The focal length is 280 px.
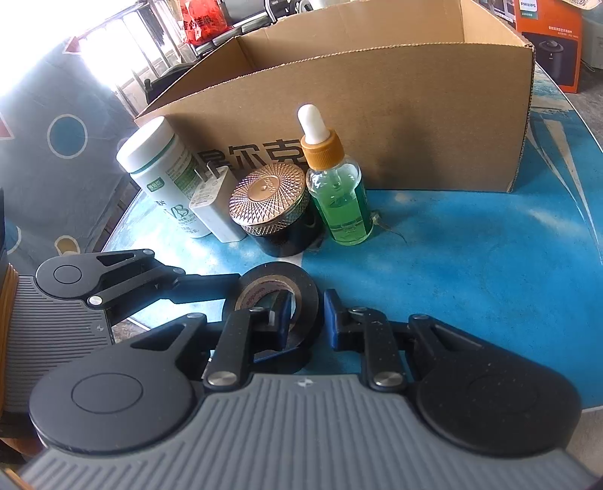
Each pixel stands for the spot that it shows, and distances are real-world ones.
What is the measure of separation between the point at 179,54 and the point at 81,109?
2.860 feet

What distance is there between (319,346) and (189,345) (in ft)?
0.30

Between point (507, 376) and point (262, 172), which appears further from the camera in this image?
point (262, 172)

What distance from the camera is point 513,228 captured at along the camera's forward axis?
0.16 metres

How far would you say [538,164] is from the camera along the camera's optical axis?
0.579ft

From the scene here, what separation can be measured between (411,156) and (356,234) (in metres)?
0.07

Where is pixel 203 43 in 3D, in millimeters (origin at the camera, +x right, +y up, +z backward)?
(-527, 969, -1160)

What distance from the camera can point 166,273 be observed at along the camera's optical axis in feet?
0.52

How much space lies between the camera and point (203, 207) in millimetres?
206

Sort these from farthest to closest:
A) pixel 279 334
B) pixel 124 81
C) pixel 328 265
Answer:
pixel 124 81, pixel 328 265, pixel 279 334

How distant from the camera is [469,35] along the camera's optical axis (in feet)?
0.71

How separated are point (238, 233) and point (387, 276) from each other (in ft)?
0.41

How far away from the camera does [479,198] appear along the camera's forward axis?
0.18 m

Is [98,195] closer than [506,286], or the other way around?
[506,286]

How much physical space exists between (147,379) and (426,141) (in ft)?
0.61

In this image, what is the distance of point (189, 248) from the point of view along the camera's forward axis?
257 mm

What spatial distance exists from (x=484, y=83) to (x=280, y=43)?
30.7 centimetres

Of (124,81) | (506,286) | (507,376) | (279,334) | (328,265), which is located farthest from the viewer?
(124,81)

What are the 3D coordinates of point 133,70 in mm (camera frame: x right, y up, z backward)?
(-1028, 958, -1262)

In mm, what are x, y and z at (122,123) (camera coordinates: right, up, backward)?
(-972, 568, -1200)

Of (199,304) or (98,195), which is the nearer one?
(199,304)

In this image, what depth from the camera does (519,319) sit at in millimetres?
124

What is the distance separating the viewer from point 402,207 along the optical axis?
202 millimetres
